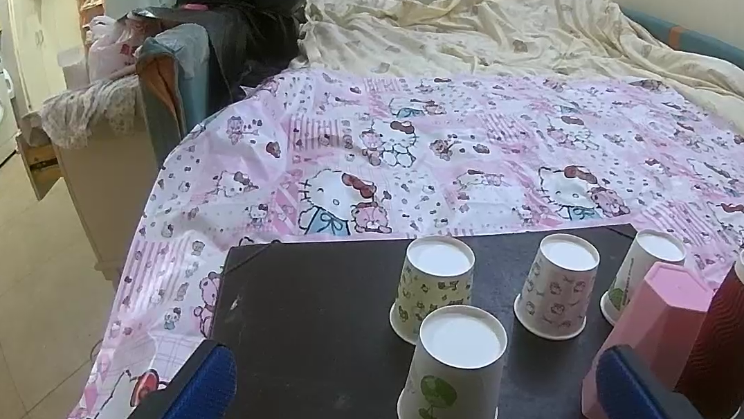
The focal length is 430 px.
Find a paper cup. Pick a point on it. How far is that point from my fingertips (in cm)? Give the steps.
Where the fingertips would meet: pixel (413, 334), depth ≈ 13.1 cm
Paper cup: pixel (452, 390), depth ≈ 23.3 cm
Forward = object depth - fingertip depth = 23.3 - 13.1 = 10.2 cm
Right of the fingertips ≈ 2.2 cm
Down from the fingertips ≈ 6.2 cm
Distance = √(forward² + right² + down²) = √(10.2² + 2.2² + 6.2²) = 12.1 cm
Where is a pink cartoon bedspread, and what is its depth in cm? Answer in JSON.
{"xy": [325, 155], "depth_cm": 62.3}
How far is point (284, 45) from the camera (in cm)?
117.9
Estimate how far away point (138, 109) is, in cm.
68.4
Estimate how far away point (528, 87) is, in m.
0.977
